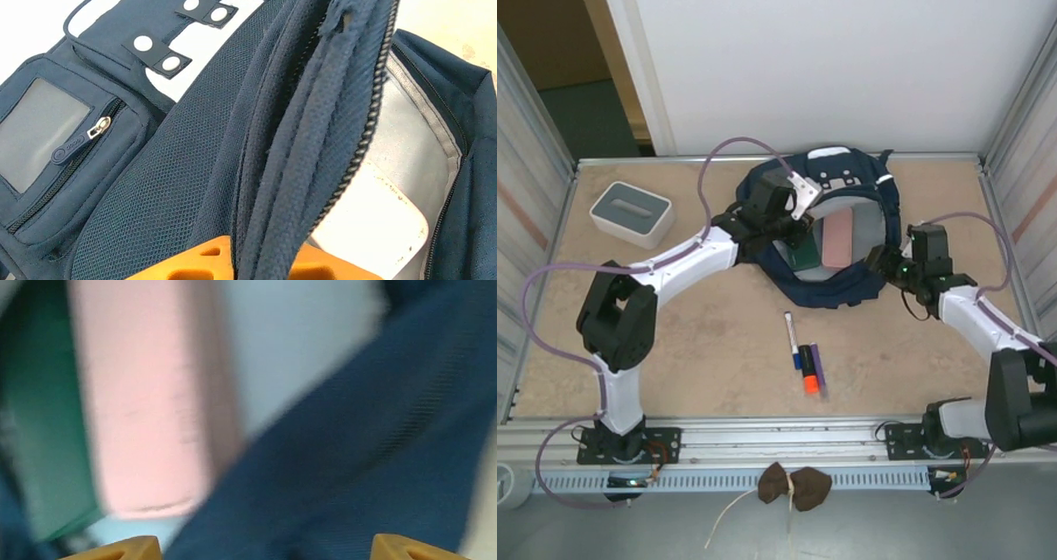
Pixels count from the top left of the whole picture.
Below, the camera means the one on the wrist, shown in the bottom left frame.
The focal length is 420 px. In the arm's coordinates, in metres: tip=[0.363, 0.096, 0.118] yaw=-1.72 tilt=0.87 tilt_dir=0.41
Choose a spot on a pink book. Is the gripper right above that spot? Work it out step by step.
Pink book: at (145, 366)
Spot straight below the gripper: (379, 535)
Gap right in the image ~ -0.085 m
Gap up in the image ~ 0.071 m
Image right, in the arm's axes = (cos(yaw), sin(yaw)) = (cos(-1.72), sin(-1.72)) = (-0.149, -0.989)
Image up, in the arm's axes = (-sin(yaw), cos(yaw)) = (0.989, -0.149)
Move = gap right * image right + gap up * image up = -0.085 * (-0.149, -0.989) + 0.071 * (0.989, -0.149) = (0.083, 0.073) m
Goal = tip + move = (0.363, 0.096) + (0.083, 0.073) = (0.446, 0.169) m
Length of the move = sqrt(0.083**2 + 0.073**2) = 0.111 m
Lined up (within 0.02 m)? 0.111 >= 0.02, so no
